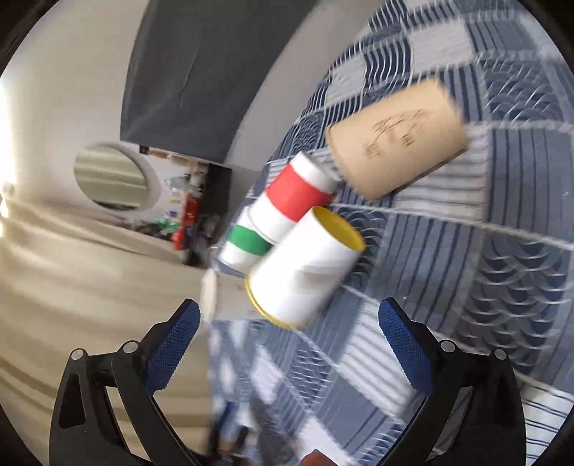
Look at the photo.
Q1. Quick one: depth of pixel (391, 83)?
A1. 166mm

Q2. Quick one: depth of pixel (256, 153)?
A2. 1037mm

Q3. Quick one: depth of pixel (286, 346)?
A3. 247mm

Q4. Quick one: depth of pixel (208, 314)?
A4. 255mm

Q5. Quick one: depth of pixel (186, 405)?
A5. 1014mm

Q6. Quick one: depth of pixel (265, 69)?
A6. 670mm

